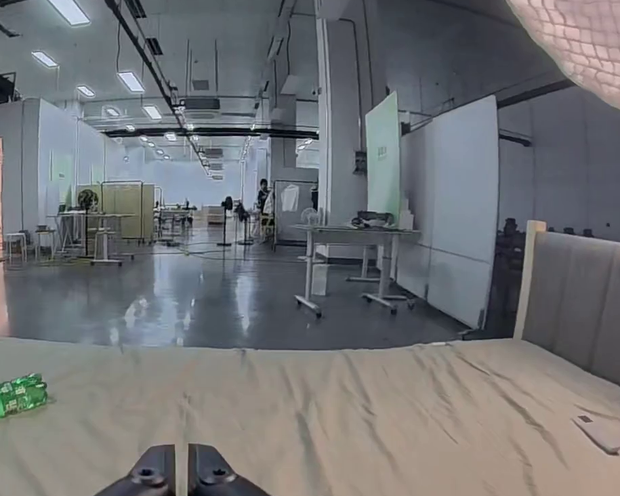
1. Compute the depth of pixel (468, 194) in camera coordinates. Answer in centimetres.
310.1 centimetres
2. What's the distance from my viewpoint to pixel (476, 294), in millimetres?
2922 millimetres
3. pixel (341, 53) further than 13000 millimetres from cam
no
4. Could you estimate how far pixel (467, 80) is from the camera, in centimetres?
769.1 centimetres
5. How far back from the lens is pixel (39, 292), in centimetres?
323.3 centimetres
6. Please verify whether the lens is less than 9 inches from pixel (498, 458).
no
